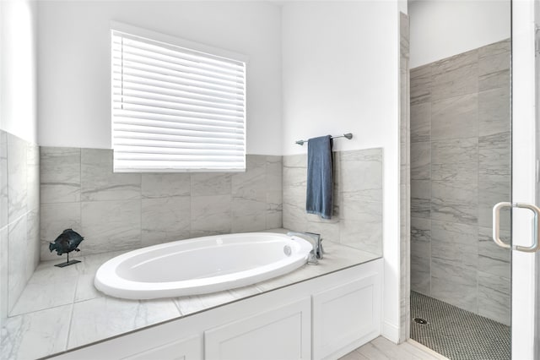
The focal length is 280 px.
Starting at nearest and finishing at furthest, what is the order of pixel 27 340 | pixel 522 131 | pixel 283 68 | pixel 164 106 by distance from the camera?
pixel 27 340, pixel 522 131, pixel 164 106, pixel 283 68

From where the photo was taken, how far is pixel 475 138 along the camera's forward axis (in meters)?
2.21

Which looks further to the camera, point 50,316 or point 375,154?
point 375,154

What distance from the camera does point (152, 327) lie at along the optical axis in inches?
44.9

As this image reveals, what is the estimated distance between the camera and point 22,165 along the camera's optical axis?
1471 mm

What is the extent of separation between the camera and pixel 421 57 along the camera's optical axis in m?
2.58

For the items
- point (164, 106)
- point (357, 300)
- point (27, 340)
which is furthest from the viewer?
point (164, 106)

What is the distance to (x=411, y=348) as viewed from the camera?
1.85 metres

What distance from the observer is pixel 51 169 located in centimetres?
192

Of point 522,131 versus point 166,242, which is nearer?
point 522,131

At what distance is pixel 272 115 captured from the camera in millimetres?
2932

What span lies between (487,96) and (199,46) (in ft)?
7.82

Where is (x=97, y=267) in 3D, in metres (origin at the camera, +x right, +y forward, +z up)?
(-1.12, 1.82, -0.57)

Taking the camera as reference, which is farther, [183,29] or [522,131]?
[183,29]

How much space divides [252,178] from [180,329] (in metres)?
1.74

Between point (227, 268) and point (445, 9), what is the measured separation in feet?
9.45

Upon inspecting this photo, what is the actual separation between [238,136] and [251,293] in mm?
1665

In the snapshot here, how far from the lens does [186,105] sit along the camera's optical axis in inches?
95.8

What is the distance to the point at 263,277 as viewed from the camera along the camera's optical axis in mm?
1548

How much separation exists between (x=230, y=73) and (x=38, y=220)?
6.30 feet

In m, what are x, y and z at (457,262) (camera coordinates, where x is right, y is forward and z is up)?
(1.58, 2.36, -0.69)

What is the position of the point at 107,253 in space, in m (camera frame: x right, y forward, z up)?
(-1.22, 2.09, -0.55)

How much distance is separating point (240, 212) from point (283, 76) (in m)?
1.50
